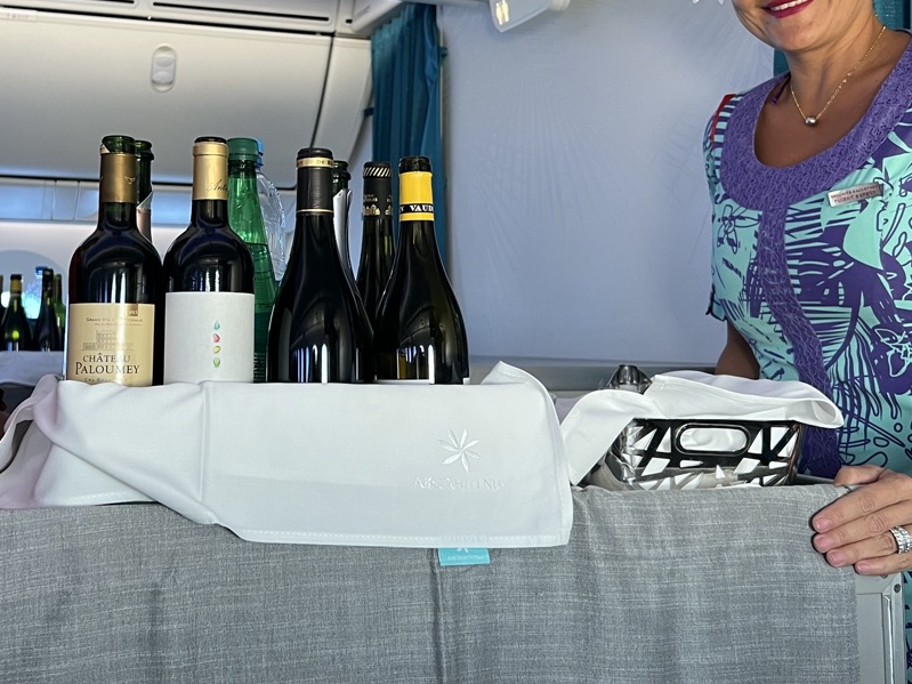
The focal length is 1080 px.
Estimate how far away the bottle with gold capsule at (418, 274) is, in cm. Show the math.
Opposite edges: (410, 155), (423, 381)
Real size ≈ 18.2 cm
Size in the image = √((423 - 410)² + (381 - 155)²) = 226 px
Distance from the camera = focal length × real size / size in the image = 1080 × 18.2 / 226 = 87.0 cm
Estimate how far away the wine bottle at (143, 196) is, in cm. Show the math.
Opposite edges: (145, 139), (145, 238)
Real size ≈ 7.3 cm
Size in the image = 238 - 139 = 99 px
Distance from the camera = focal length × real size / size in the image = 1080 × 7.3 / 99 = 79.6 cm
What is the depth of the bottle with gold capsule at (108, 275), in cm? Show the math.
Opposite edges: (117, 136), (113, 382)
Real size ≈ 16.6 cm
Size in the image = √((117 - 113)² + (382 - 136)²) = 246 px
Distance from the camera = focal length × real size / size in the image = 1080 × 16.6 / 246 = 72.9 cm
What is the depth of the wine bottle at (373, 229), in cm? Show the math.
Opposite edges: (383, 161), (371, 317)
Real size ≈ 13.8 cm
Size in the image = √((383 - 371)² + (317 - 161)²) = 156 px
Distance from the camera = focal length × real size / size in the image = 1080 × 13.8 / 156 = 95.5 cm
